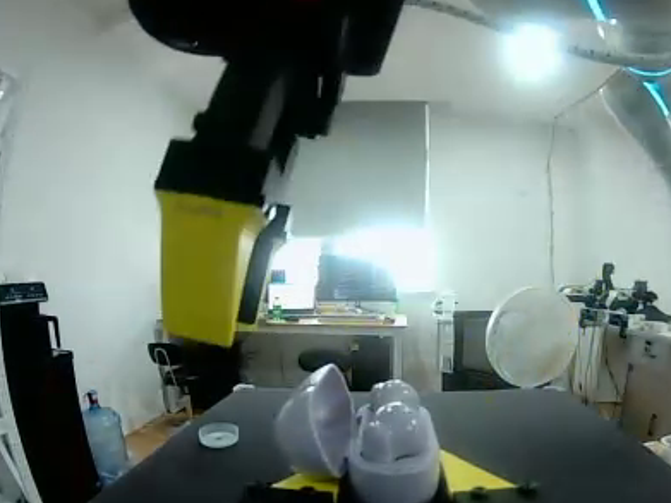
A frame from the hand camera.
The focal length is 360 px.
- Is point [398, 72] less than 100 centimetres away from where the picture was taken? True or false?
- False
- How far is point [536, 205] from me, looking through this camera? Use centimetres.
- Approximately 268.7 centimetres
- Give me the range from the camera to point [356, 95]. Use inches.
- Approximately 115.3 inches
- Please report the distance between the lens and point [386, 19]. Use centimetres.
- Approximately 11.5 centimetres
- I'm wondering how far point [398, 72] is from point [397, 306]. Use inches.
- Approximately 70.5 inches
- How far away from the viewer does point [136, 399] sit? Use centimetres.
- Approximately 202.6 centimetres
